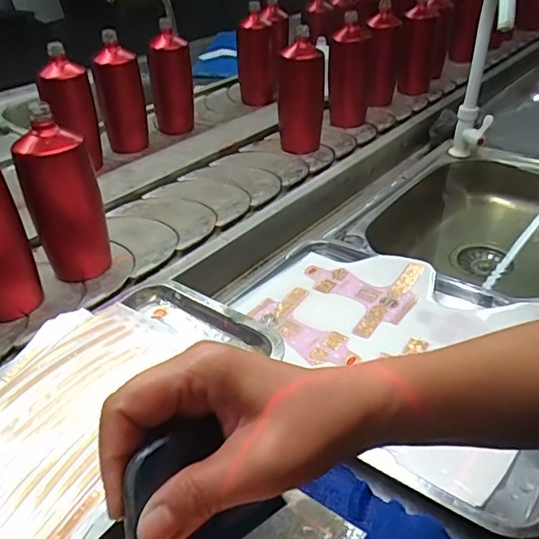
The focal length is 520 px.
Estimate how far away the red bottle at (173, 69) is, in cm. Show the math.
Opposite edges: (164, 17), (177, 135)
Real span ≈ 24.4 cm
Span in the image = √((177 - 164)² + (135 - 17)²) = 119 px
Distance = focal length × real span / span in the image = 520 × 24.4 / 119 = 106.6 cm
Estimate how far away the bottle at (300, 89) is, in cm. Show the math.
Opposite edges: (300, 23), (300, 154)
Real span ≈ 24.1 cm
Span in the image = 154 - 23 = 131 px
Distance = focal length × real span / span in the image = 520 × 24.1 / 131 = 95.7 cm
